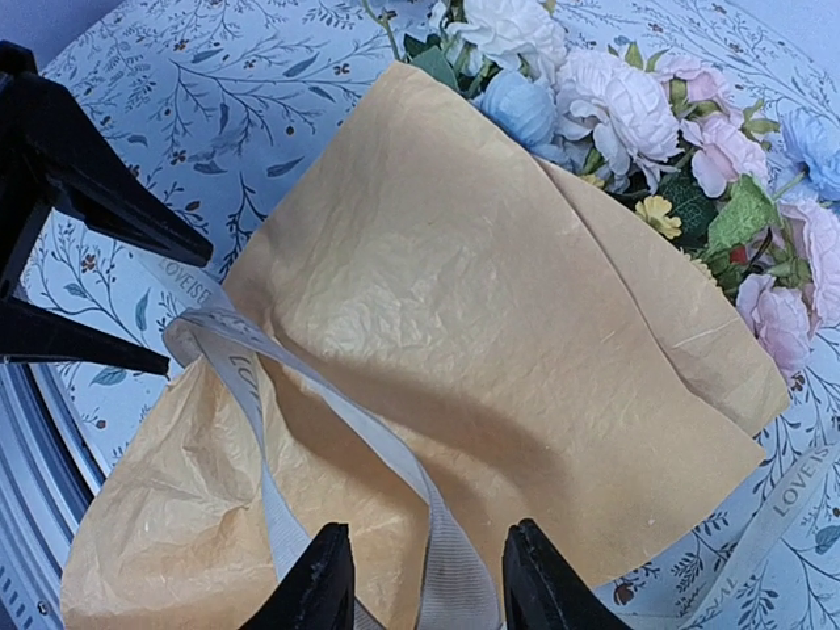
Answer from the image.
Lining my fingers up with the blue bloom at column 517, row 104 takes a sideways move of 42 mm to the right.
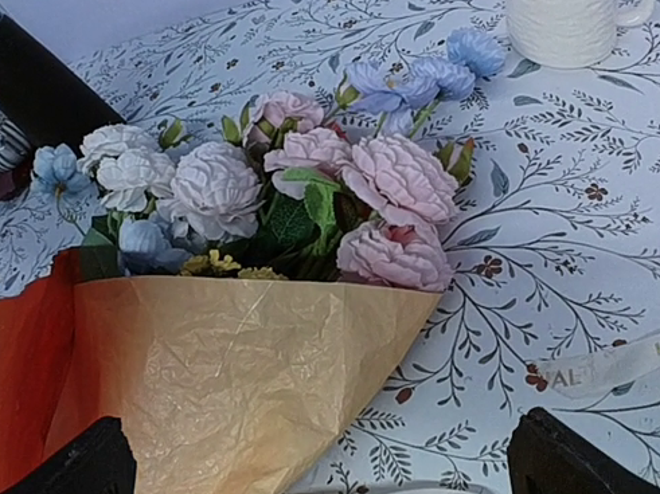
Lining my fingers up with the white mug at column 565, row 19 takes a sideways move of 187 mm to the right.
